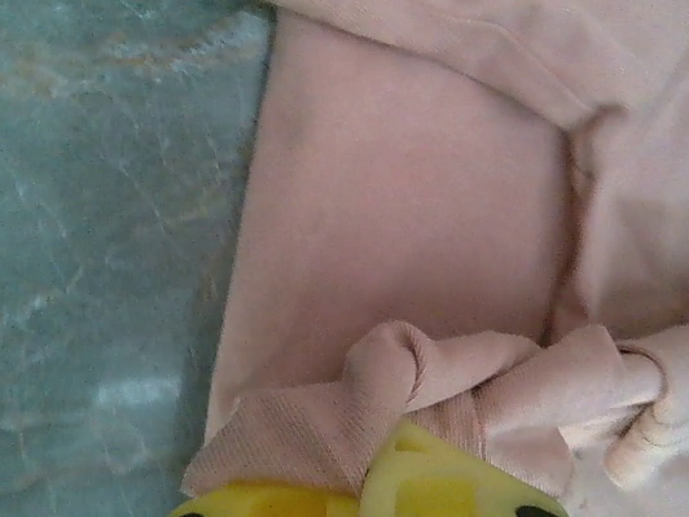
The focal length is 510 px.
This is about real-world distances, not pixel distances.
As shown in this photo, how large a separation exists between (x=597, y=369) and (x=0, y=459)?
0.152 metres

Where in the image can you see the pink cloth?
[387, 397]

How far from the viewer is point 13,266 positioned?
4.56 inches

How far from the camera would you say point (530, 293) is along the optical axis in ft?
0.503

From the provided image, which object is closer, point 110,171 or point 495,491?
point 495,491

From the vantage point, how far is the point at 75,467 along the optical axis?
138mm

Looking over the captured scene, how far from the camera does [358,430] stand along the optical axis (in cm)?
8.3

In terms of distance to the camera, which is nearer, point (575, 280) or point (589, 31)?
point (589, 31)

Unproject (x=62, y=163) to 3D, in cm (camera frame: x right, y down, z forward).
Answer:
(-6.1, -2.1, 11.1)

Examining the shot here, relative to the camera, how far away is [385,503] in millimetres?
65

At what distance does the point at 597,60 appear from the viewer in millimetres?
124

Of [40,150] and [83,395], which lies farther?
[83,395]

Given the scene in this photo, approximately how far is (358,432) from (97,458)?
0.307 feet

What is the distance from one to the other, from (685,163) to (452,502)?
0.425 ft

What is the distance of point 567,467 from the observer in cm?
12.0

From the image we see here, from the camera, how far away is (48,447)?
5.26 inches

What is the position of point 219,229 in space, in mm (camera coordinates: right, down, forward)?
(-31, -7, 127)

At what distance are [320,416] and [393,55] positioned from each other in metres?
0.087
